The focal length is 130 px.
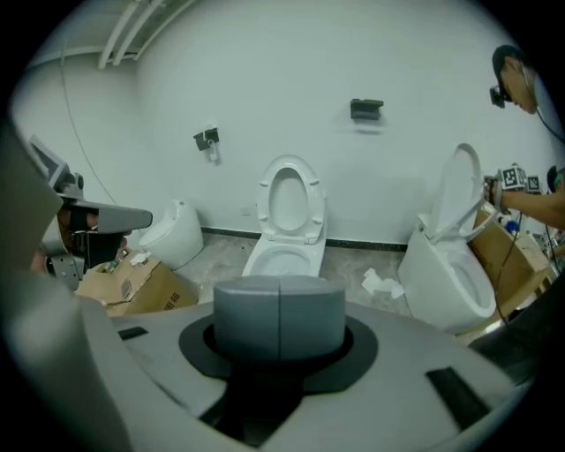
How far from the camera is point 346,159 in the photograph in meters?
0.747

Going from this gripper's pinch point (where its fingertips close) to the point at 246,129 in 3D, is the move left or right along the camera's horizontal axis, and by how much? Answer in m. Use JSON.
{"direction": "left", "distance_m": 0.238}

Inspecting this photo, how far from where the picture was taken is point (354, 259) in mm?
1006

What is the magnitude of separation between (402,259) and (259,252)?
1181mm

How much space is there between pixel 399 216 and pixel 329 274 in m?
0.704

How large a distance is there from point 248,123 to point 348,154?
0.697 m

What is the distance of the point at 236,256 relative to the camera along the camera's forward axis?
4.017 ft

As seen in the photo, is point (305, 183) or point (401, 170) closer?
point (305, 183)

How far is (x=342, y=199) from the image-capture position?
0.910 m

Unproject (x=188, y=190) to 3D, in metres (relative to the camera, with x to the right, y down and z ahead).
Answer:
(-1.044, -0.395, 1.288)

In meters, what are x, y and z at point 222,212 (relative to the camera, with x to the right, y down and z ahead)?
(-0.630, -0.139, 1.332)

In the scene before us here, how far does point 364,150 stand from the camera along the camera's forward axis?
681mm

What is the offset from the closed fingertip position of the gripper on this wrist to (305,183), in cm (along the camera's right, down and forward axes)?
(11.4, -24.8, 48.6)

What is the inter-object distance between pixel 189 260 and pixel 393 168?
191.3cm

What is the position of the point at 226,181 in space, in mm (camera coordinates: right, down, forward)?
(-490, -391, 1098)

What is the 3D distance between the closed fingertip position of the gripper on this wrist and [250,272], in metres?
0.534

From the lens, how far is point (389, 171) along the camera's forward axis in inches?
27.17

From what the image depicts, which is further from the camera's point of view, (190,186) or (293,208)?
(190,186)

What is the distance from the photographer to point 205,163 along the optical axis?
1045 millimetres

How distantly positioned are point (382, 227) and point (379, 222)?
0.207 feet

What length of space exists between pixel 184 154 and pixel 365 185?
160.1 centimetres

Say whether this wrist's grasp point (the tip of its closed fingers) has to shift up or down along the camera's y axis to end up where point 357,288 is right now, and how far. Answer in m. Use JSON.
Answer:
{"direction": "down", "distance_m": 0.388}

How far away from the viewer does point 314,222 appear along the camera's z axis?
0.650 meters

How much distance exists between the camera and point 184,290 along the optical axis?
2.412 feet

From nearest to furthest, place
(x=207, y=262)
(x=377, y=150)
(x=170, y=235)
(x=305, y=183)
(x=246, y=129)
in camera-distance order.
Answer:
(x=305, y=183) → (x=377, y=150) → (x=246, y=129) → (x=170, y=235) → (x=207, y=262)

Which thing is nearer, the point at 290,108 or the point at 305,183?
the point at 305,183

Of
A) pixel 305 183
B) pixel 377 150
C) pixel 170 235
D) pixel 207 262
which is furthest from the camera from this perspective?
pixel 207 262
